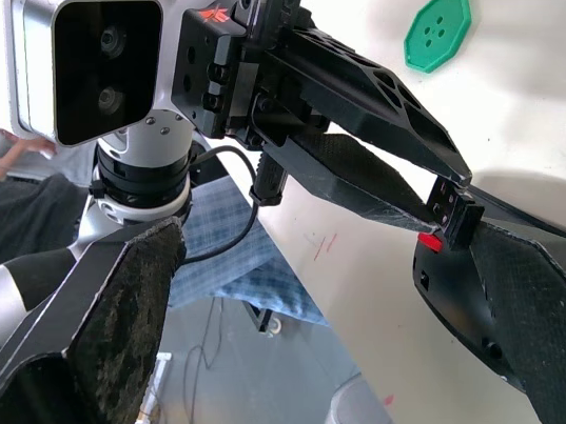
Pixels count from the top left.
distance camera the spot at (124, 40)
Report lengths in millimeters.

approximately 116 mm

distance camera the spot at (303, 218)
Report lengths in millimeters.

approximately 334 mm

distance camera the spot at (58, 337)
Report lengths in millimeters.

approximately 56 mm

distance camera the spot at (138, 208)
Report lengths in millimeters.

approximately 269 mm

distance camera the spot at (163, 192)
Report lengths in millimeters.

approximately 266 mm

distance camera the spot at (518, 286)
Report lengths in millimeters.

approximately 78 mm

